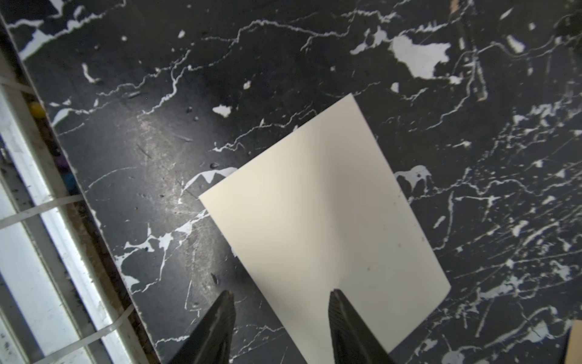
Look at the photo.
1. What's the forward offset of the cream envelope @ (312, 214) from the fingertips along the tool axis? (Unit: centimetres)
4.3 cm.
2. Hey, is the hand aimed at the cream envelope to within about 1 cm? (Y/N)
N.
